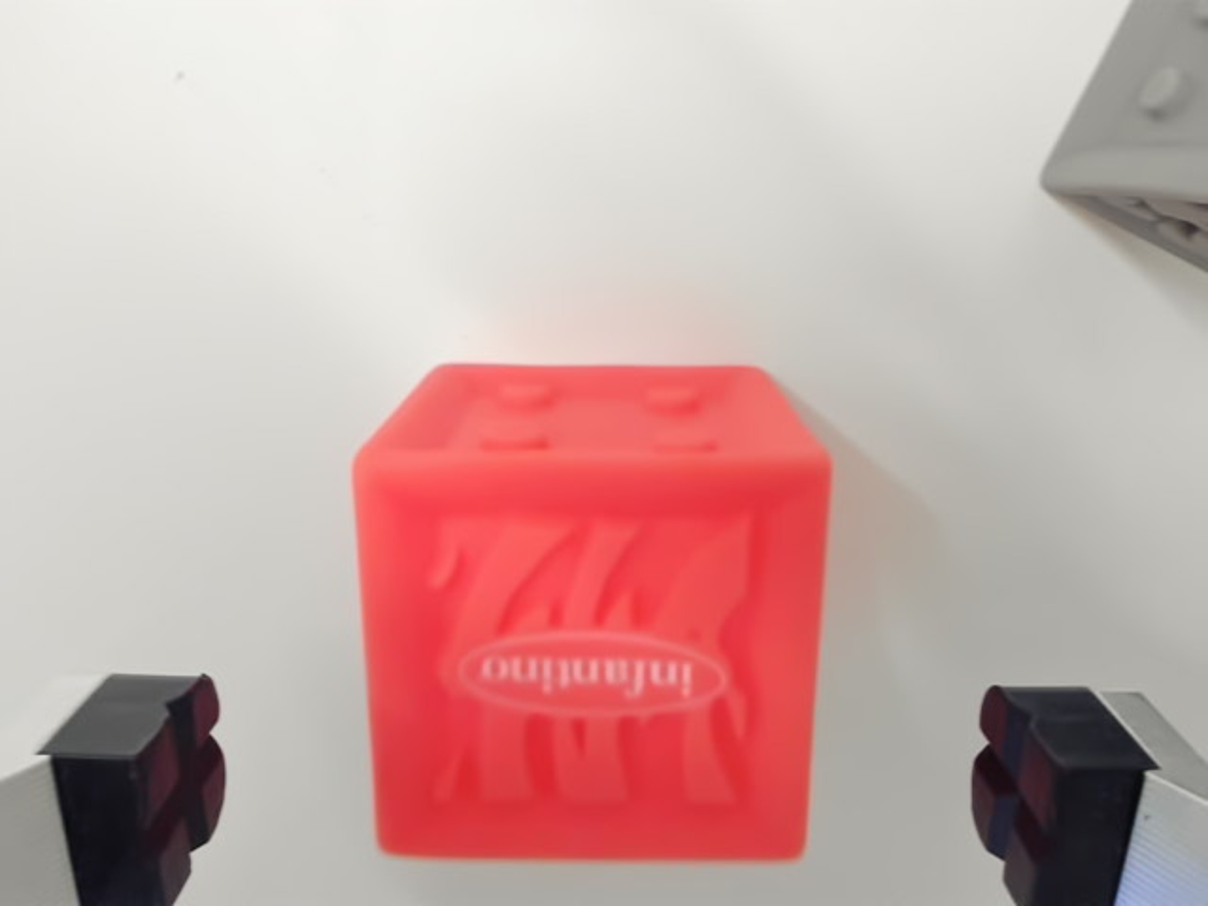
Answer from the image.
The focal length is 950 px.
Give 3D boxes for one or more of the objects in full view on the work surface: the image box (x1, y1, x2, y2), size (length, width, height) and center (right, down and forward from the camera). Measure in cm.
red toy block: [355, 366, 830, 859], [5.3, 5.3, 5.4], [-0.1, 1.8, 13.8] cm

